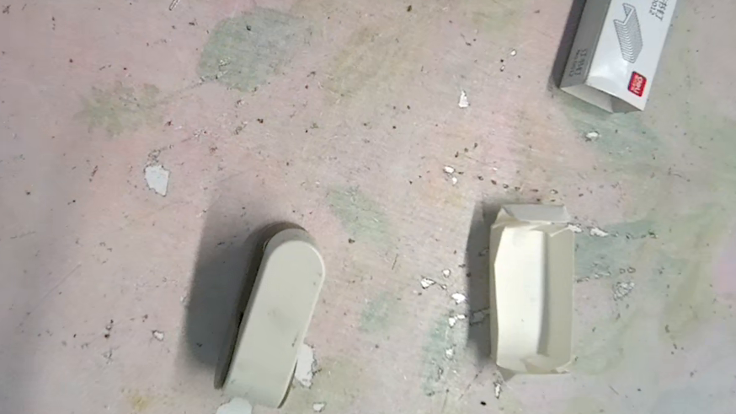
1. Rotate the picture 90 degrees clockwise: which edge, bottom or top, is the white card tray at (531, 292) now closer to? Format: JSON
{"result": "bottom"}
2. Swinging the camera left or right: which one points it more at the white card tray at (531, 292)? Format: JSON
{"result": "right"}
